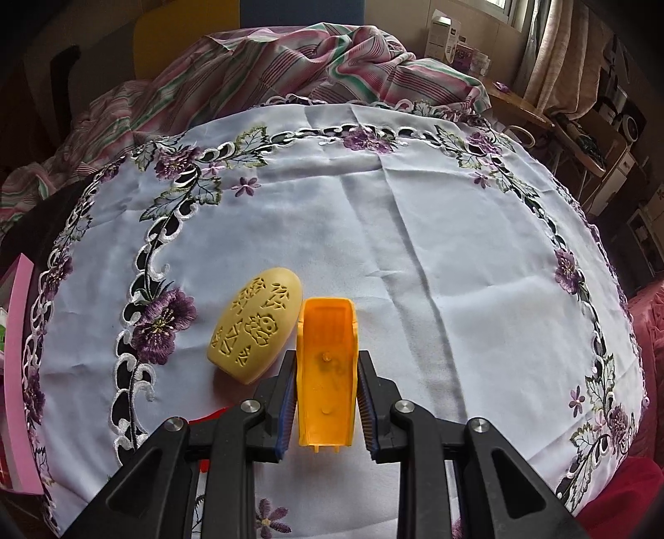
The white tablecloth @ (436, 249) or the orange plastic shell @ (327, 368): which one is nearer the camera?
the orange plastic shell
Does the point at (364, 143) lie beyond 23 inches of the camera?
no
The point at (504, 156) is how far from the camera? Round it.
11 inches
Work out how far the point at (191, 122) is from the camera's viewpoint. Round it.
15 inches
